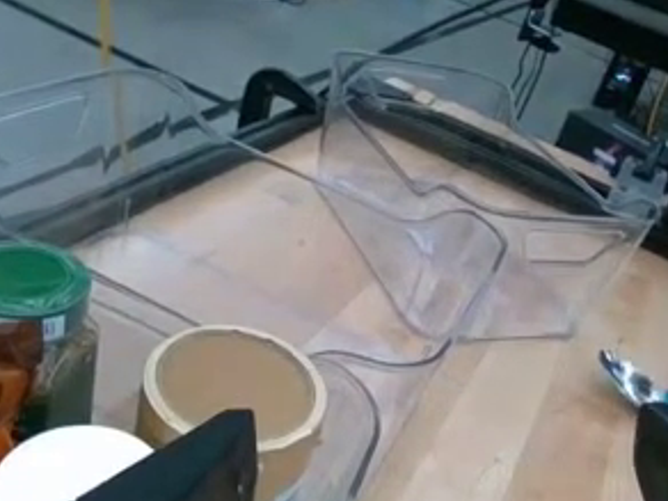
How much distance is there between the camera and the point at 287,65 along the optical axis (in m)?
3.425

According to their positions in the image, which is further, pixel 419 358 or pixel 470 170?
pixel 470 170

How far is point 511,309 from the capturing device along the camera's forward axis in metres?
0.504

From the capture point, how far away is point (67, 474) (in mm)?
192

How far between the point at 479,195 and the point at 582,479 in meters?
0.347

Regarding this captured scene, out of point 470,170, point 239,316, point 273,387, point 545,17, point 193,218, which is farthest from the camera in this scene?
point 545,17

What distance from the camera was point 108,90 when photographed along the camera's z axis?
1.461ft

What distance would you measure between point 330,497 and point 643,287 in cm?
40.0

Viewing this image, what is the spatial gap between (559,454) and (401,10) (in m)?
4.665

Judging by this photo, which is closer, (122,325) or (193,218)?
(122,325)

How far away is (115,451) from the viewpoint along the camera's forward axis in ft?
0.656

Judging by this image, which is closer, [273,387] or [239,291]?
[273,387]

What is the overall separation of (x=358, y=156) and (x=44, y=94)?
228mm

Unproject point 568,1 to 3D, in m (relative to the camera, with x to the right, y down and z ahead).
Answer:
(0.340, -0.360, 1.078)

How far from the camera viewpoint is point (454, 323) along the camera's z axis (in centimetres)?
49.5

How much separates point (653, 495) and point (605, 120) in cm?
355.7

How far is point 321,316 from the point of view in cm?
47.2

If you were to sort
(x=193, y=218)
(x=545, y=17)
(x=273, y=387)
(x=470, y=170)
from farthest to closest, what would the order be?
1. (x=545, y=17)
2. (x=470, y=170)
3. (x=193, y=218)
4. (x=273, y=387)

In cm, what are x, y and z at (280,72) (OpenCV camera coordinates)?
(-5.1, -17.0, 72.9)

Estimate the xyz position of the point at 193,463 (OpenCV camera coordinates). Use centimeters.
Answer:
(-1.6, 2.5, 8.5)

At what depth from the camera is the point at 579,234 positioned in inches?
18.15

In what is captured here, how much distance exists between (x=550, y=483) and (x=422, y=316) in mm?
144

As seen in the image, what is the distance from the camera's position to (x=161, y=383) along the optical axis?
8.89 inches
